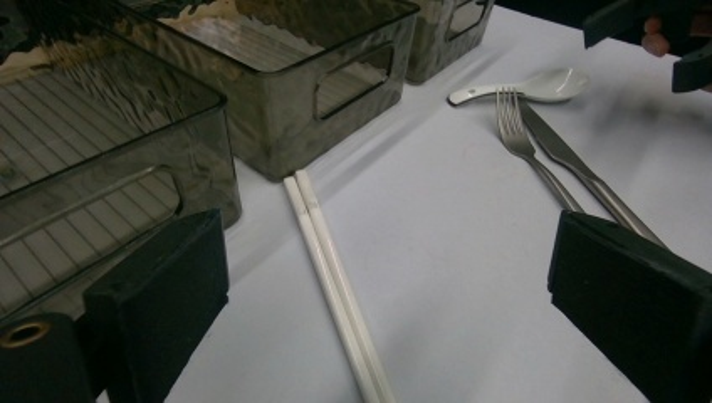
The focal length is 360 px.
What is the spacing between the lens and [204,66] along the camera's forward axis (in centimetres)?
20.7

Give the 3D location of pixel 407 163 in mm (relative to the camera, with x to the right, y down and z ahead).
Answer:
(38, -26, 260)

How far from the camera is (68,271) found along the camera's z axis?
17.9cm

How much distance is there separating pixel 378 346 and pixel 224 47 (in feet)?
1.058

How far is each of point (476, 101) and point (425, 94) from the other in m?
0.045

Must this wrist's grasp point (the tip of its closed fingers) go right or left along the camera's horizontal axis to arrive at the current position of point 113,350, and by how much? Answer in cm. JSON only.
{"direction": "left", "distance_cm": 4.9}

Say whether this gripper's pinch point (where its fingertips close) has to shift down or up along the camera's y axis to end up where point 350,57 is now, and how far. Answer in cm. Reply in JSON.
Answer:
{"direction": "up", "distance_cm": 9.4}

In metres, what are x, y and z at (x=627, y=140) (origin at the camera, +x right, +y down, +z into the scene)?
(0.228, -0.051, 0.301)

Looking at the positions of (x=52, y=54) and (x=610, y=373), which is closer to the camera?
(x=610, y=373)

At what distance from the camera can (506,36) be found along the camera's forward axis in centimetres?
43.4

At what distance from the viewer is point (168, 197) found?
0.219 m

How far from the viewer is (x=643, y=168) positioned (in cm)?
27.7

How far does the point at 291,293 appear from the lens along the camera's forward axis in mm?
186

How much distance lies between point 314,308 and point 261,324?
2.7cm

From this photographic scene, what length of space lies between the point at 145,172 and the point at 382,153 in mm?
160

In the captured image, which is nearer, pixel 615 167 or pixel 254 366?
pixel 254 366

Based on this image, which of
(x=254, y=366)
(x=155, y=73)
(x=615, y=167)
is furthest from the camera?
(x=615, y=167)

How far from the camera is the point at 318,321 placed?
17.6 cm

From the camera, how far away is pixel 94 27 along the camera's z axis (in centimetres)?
21.1

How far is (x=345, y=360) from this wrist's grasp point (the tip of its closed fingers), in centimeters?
8.6

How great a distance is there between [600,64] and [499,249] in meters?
0.319

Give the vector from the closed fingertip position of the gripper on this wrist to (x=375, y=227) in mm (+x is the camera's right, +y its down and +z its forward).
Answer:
(2, 9, 106)

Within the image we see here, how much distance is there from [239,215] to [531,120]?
246 millimetres

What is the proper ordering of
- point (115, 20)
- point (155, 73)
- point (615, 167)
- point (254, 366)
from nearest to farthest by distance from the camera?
point (254, 366)
point (155, 73)
point (115, 20)
point (615, 167)

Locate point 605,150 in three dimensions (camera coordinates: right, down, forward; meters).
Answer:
(0.201, -0.040, 0.289)

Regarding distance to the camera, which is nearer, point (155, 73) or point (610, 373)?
point (610, 373)

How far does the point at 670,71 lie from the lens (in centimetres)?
40.0
